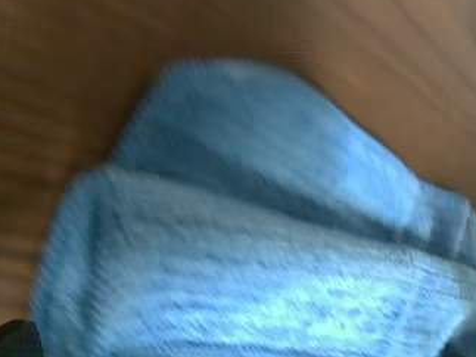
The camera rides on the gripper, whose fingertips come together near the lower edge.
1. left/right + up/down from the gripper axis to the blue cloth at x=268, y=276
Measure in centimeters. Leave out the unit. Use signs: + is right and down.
+0.5, +3.1
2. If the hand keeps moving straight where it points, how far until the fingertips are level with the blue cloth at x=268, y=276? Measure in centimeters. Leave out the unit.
6.2
